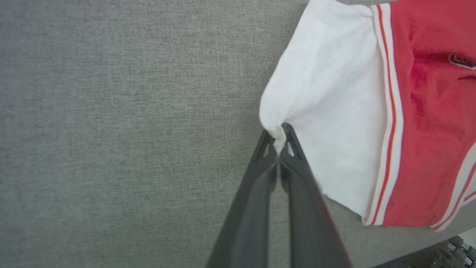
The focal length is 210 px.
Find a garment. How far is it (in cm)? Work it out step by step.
Position in the image: (403, 89)
Edges: (400, 0), (400, 225)
Span in the image = 225 − 0 = 225 px
True span ≈ 18.0 cm
Depth = focal length × true span ÷ span in the image = 210 × 18.0 ÷ 225 = 16.8 cm
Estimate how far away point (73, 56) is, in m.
0.109
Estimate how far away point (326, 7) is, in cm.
14.3
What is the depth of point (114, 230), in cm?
11.0
